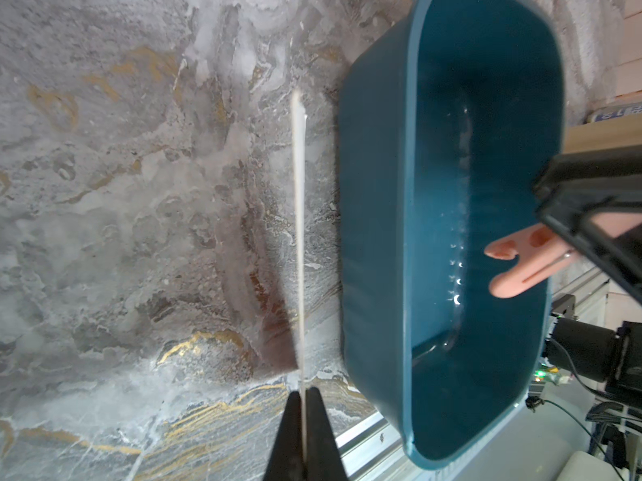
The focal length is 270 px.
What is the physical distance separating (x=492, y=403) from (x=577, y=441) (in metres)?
0.583

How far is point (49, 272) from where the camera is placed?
10.3 cm

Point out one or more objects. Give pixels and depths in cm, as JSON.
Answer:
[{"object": "teal tray", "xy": [376, 208], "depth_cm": 13.5}, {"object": "pink clothespin", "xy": [525, 260], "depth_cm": 15.2}]

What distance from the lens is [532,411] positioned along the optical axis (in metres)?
0.409

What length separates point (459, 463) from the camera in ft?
1.003

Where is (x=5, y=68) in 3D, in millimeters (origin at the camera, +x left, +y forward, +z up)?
(113, 92, 58)

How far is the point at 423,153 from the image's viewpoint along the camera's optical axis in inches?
8.53

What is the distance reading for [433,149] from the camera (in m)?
0.223

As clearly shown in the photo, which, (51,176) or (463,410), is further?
(463,410)

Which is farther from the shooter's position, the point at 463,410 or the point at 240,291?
the point at 463,410

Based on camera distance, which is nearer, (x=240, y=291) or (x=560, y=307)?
(x=240, y=291)

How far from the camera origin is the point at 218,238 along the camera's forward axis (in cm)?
13.9

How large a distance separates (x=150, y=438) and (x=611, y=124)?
0.391 metres

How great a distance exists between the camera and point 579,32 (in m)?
0.370

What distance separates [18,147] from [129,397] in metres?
0.108

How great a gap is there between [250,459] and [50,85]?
201 mm

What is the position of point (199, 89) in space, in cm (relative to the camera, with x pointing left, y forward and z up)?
(5.9, 12.8, 6.8)

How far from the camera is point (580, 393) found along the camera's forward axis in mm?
534
